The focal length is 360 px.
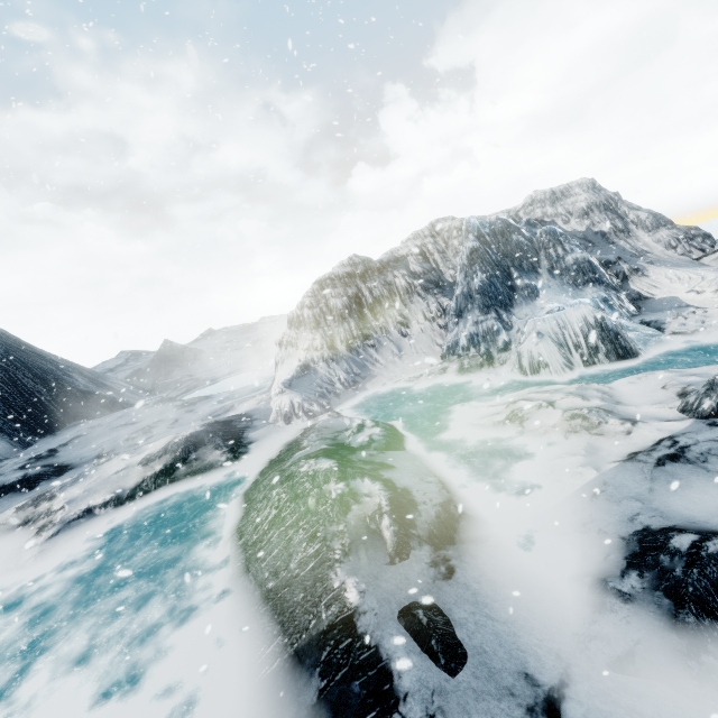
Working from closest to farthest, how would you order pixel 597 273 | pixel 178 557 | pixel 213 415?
1. pixel 178 557
2. pixel 597 273
3. pixel 213 415

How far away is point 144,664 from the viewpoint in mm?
5004

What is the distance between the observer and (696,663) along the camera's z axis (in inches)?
124

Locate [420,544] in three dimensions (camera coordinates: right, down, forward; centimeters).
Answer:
(86, 260, 502)

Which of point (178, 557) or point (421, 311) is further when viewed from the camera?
point (421, 311)

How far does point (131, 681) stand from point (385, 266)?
1664 cm

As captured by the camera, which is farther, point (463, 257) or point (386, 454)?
point (463, 257)

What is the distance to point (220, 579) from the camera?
237 inches

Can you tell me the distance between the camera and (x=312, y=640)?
165 inches

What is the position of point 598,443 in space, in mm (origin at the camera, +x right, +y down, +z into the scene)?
(4227, 1495, 6336)

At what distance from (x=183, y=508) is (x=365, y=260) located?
13249 millimetres

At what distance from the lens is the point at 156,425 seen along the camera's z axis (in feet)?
55.9

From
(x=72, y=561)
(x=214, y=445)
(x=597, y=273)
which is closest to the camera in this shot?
(x=72, y=561)

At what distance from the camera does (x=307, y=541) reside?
5.51 m

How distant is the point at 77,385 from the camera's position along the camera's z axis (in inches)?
1013

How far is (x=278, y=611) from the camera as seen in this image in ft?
15.7

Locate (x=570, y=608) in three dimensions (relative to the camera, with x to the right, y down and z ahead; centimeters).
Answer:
(233, 275, 396)

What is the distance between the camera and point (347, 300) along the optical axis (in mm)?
16562

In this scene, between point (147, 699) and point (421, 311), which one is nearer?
point (147, 699)

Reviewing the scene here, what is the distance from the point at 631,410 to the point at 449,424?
3.73 metres

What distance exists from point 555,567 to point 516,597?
773mm

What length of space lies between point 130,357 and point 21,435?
136 ft

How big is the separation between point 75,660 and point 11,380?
81.6ft
